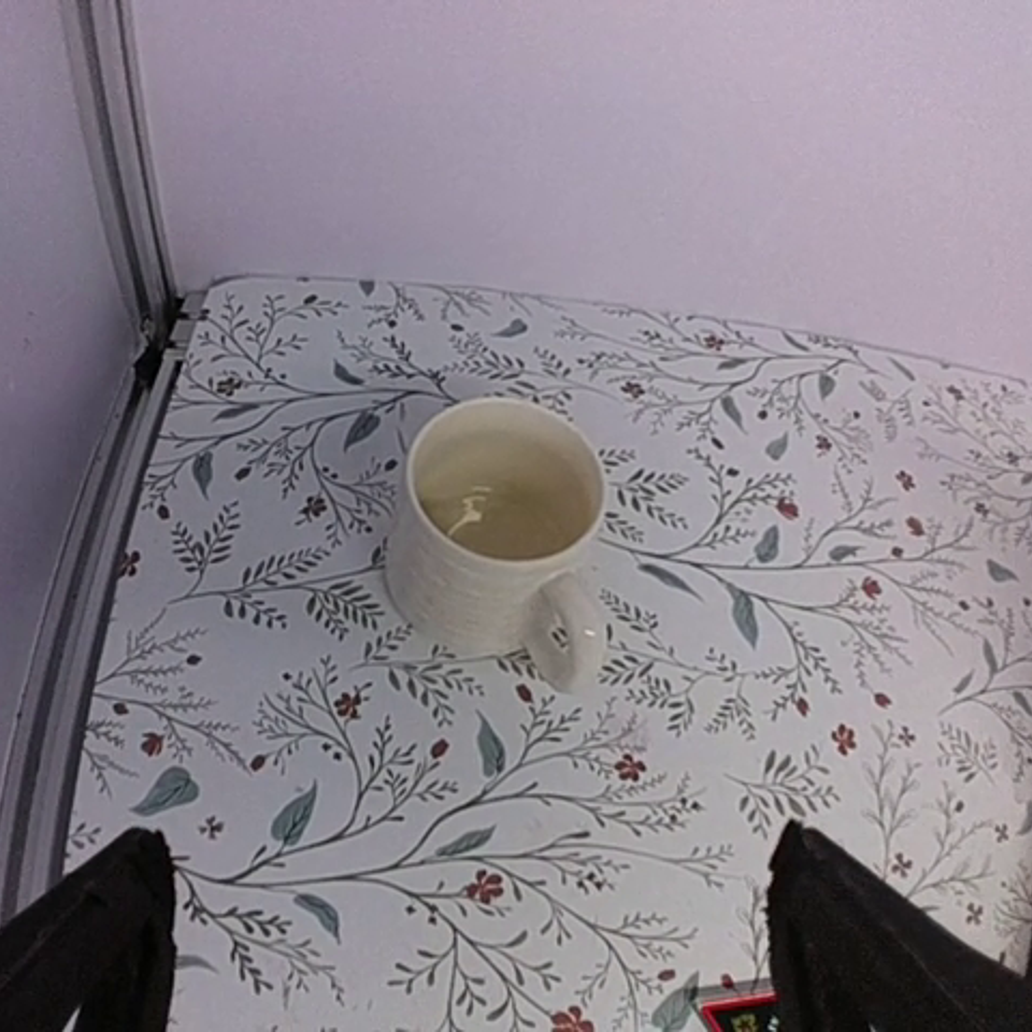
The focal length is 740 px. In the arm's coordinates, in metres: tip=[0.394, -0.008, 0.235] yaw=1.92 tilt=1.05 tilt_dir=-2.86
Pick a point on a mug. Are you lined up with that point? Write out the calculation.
Mug: pixel (502, 495)
Spot straight below the gripper: (405, 925)
Error right in the image ≈ 0.041 m
Error up in the image ≈ 0.208 m
Image right, in the arm's axes = (cos(yaw), sin(yaw)) = (cos(1.92), sin(1.92)) = (-0.342, 0.940)
Image up, in the arm's axes = (-sin(yaw), cos(yaw)) = (-0.940, -0.342)
Move = error right · image right + error up · image up = 0.041 · (-0.342, 0.940) + 0.208 · (-0.940, -0.342) = (-0.210, -0.033) m
Goal = tip + move = (0.394, -0.008) + (-0.210, -0.033) = (0.184, -0.041) m
Distance to move = √((-0.210)² + (-0.033)²) = 0.213 m
Lined up (within 0.02 m)? 0.213 ≥ 0.02, so no
